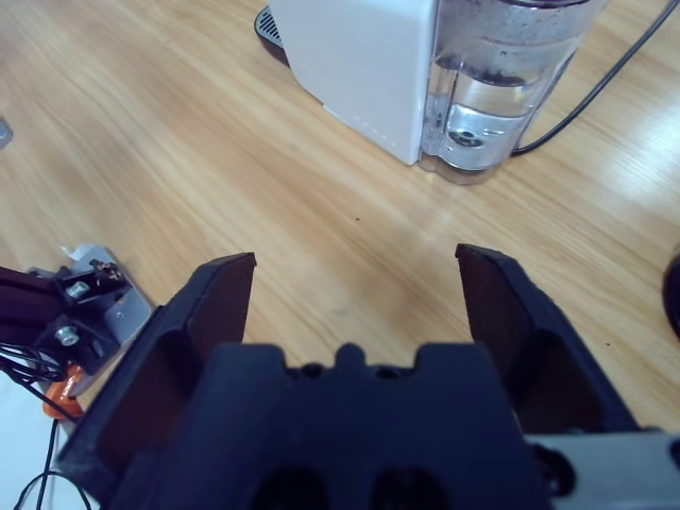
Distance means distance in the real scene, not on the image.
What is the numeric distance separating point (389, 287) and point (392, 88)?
0.159 meters

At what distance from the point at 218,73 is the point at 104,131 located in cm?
15.5

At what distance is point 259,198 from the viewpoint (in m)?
0.324

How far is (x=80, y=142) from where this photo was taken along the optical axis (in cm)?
38.0

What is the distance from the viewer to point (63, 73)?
0.424 metres

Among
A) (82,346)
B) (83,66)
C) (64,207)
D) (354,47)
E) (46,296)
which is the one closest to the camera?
(354,47)

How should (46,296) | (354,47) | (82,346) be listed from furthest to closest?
(82,346) > (46,296) > (354,47)

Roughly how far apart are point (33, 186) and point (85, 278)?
197mm

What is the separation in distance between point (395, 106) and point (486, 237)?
136 mm

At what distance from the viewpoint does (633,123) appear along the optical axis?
294mm

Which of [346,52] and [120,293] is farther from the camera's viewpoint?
[120,293]

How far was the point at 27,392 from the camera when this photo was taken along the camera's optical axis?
30.1 cm

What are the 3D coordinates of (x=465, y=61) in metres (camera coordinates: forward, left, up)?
(0.188, -0.070, 0.125)

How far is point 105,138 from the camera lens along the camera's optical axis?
1.232ft

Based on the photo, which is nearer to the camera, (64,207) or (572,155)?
(572,155)

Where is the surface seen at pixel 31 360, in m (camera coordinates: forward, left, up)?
(0.257, 0.266, -0.076)

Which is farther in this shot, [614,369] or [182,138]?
[182,138]

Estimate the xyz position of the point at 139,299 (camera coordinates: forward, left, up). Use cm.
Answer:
(30.1, 20.0, -2.8)

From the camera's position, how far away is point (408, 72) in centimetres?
21.6

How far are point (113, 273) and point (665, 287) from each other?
0.480 meters

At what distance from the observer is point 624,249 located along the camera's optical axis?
26.4 cm

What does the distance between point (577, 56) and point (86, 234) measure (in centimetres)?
55.6

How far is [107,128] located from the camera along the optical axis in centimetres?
38.0
